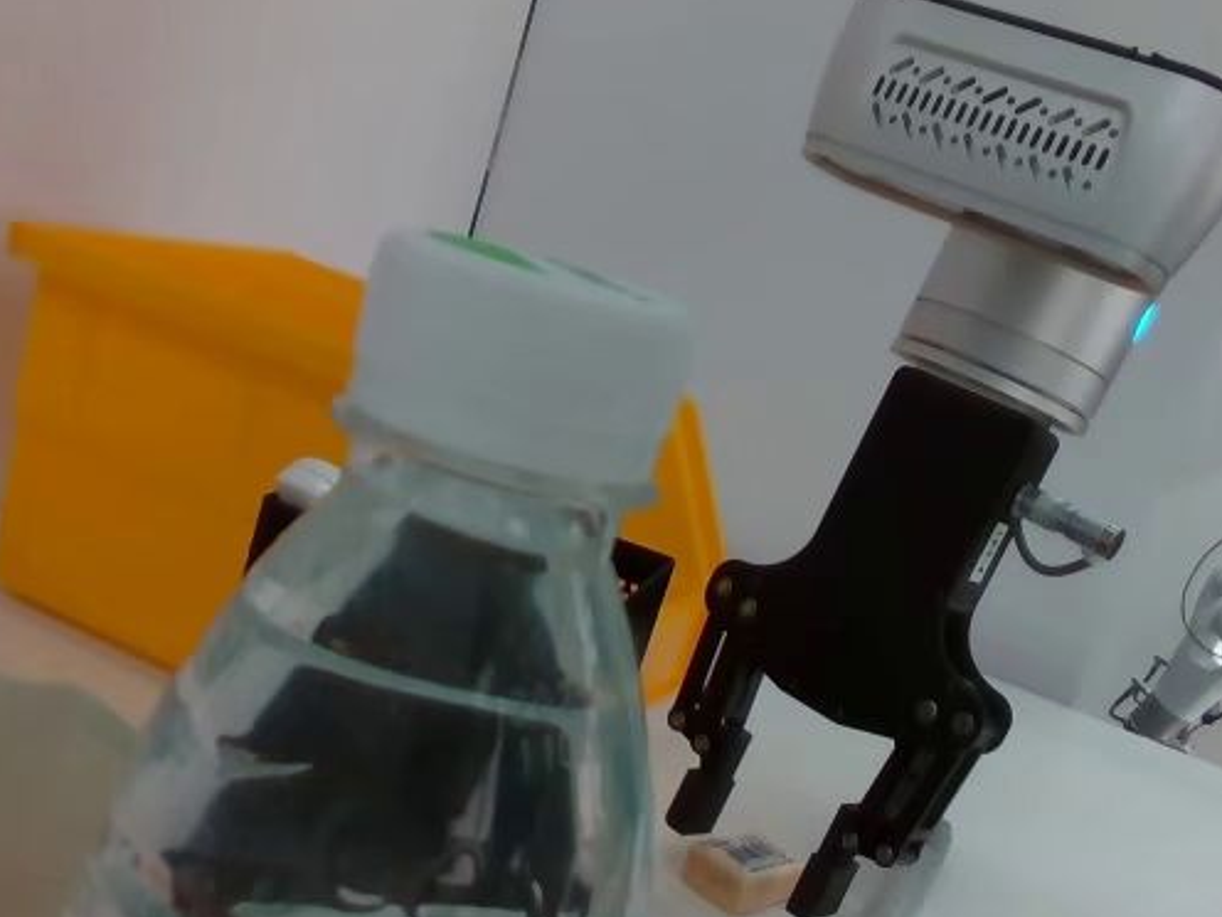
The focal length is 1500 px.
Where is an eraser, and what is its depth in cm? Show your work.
Position in the image: (737, 871)
Edge pixels: (690, 844), (785, 901)
Span in the image = sqrt((785 - 690)**2 + (901 - 844)**2) = 111 px
Real span ~ 3.3 cm
Distance = focal length * real span / span in the image = 1500 * 3.3 / 111 = 44.6 cm
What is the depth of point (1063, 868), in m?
0.539
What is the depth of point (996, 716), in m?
0.396
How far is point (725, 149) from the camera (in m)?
0.814
